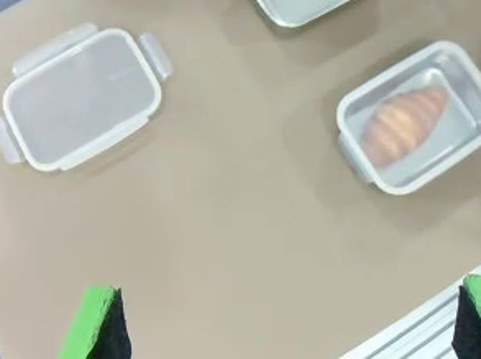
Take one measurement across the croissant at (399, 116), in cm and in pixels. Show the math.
Actual span: about 6.8 cm
Edge pixels: (385, 102), (424, 141)
Span in pixels = sqrt((424 - 385)^2 + (141 - 102)^2) = 55 px
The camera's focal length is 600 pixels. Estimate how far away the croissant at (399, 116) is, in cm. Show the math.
Distance = focal length * actual span / span in pixels = 600 * 6.8 / 55 = 74.2 cm
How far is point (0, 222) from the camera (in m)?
0.663
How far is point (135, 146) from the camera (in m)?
0.702
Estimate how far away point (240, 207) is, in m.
0.696
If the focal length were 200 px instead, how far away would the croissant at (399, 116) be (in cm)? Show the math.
Distance = focal length * actual span / span in pixels = 200 * 6.8 / 55 = 24.7 cm
